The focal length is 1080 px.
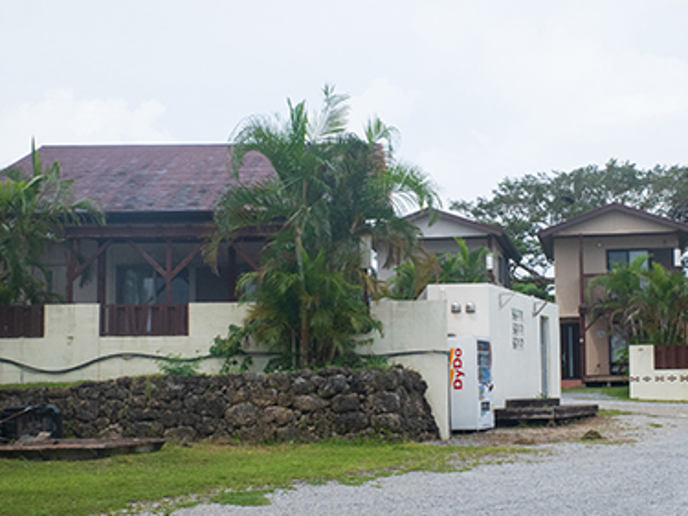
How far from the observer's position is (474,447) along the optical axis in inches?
676

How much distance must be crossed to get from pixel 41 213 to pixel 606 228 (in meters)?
25.3

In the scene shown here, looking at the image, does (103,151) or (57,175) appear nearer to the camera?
(57,175)

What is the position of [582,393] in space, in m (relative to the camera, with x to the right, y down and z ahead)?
(7.65, 4.36, 34.07)

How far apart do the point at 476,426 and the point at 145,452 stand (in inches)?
267

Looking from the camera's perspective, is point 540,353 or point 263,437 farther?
point 540,353

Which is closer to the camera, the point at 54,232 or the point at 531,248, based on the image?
the point at 54,232

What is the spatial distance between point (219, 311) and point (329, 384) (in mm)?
2531

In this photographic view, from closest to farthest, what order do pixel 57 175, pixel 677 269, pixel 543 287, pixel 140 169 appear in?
1. pixel 57 175
2. pixel 140 169
3. pixel 677 269
4. pixel 543 287

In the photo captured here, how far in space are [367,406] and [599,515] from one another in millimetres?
8022

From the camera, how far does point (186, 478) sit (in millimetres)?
12348

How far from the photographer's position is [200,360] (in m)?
18.4

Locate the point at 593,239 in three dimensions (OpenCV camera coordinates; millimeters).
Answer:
(9456, -691, 40335)

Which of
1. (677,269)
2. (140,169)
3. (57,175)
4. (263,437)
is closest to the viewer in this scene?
(263,437)

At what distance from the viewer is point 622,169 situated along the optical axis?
52.8m

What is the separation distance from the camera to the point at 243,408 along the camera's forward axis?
17.2 metres

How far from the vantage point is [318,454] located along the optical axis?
50.8 feet

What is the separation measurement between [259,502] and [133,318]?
8677 millimetres

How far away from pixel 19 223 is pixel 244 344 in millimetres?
4477

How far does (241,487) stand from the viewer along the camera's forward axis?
38.5 feet

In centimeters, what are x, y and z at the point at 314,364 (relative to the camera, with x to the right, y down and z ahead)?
(-47, 176, 1782)

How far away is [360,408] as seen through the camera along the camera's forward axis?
56.6 ft

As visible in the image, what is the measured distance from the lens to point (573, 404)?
77.4 ft
